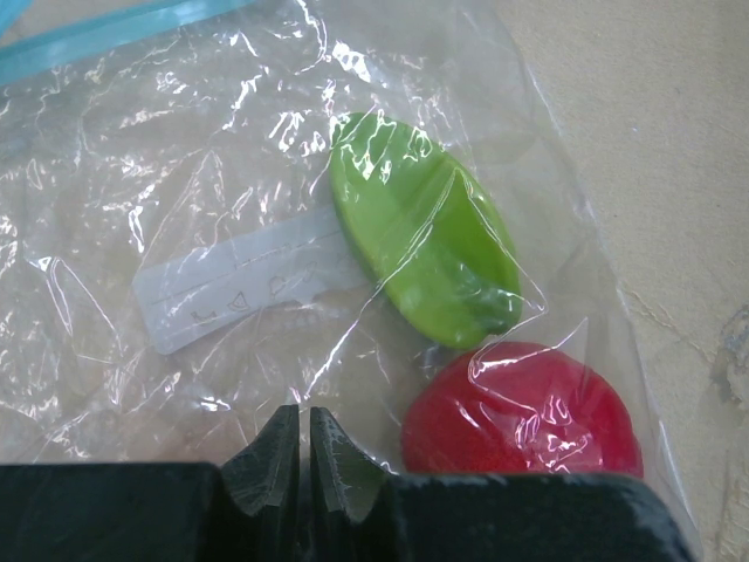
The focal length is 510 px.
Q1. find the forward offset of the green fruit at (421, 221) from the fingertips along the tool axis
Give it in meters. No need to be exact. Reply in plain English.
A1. The forward offset of the green fruit at (421, 221) from the gripper's fingertips along the tool axis is 0.06 meters.

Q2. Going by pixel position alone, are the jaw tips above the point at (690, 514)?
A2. Yes.

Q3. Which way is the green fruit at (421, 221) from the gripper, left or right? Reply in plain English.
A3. Compared with the jaws, the green fruit at (421, 221) is off to the right.

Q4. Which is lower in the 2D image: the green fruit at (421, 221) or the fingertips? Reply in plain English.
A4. The fingertips are lower in the 2D image.

